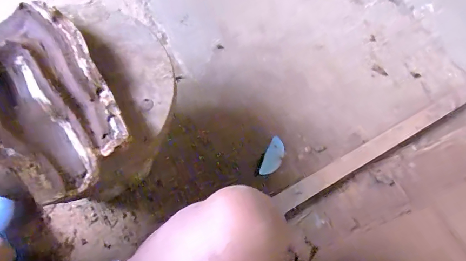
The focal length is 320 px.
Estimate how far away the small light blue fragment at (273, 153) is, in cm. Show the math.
Endpoints: (278, 136), (262, 175)
Real span ≈ 11.3 cm
Apparent span = √((278 − 262)² + (175 − 136)²) = 42 px
Distance = focal length × real span ÷ apparent span = 320 × 11.3 ÷ 42 = 86.1 cm
